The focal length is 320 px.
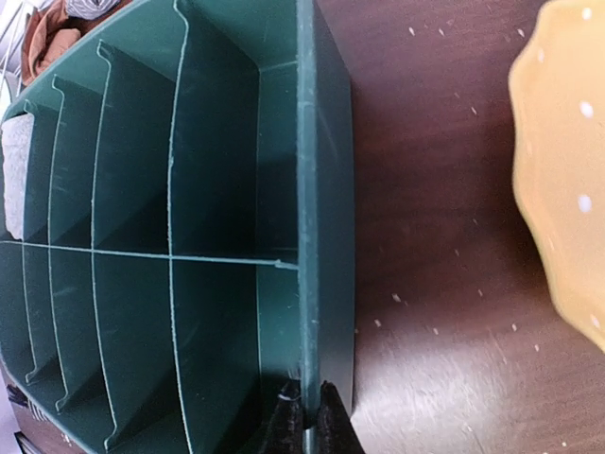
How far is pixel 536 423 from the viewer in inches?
4.58

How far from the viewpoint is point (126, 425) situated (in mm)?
135

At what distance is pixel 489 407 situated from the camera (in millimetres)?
128

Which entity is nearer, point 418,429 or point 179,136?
point 179,136

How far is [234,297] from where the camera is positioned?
6.05 inches

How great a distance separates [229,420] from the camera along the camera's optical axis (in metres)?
0.140

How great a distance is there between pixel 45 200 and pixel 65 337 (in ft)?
0.353

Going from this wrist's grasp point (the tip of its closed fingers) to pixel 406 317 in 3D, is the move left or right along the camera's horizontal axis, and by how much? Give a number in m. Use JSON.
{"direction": "right", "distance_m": 0.047}

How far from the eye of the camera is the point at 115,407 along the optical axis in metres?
0.131

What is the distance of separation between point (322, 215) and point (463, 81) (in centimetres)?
11.3

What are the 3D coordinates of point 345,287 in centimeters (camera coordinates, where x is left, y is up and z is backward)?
(-1.5, -2.5, -12.6)

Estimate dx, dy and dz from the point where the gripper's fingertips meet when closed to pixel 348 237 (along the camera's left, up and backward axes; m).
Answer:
(-0.016, 0.049, -0.044)

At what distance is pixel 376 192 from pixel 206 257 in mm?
86

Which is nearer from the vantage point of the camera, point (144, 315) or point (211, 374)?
point (211, 374)

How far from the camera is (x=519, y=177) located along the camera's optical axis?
0.108 m

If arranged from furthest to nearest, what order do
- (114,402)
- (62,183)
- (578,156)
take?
(62,183) > (114,402) > (578,156)

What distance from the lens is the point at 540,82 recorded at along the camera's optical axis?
0.354ft

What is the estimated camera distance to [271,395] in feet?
0.553

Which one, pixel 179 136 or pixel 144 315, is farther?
pixel 144 315

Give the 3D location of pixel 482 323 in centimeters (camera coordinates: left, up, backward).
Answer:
(-8.4, -4.7, -13.3)

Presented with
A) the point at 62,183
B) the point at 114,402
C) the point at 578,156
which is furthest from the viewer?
the point at 62,183

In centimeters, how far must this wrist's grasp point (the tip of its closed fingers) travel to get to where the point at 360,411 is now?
8.2

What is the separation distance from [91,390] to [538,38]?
327 mm

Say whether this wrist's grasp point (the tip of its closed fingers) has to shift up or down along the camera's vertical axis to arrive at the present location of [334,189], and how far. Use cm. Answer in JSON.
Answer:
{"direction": "up", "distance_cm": 6.7}

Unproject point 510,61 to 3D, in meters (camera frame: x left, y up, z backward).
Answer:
(-0.105, 0.084, -0.128)

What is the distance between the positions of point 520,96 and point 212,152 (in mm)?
138

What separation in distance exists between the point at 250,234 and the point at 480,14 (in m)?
0.178
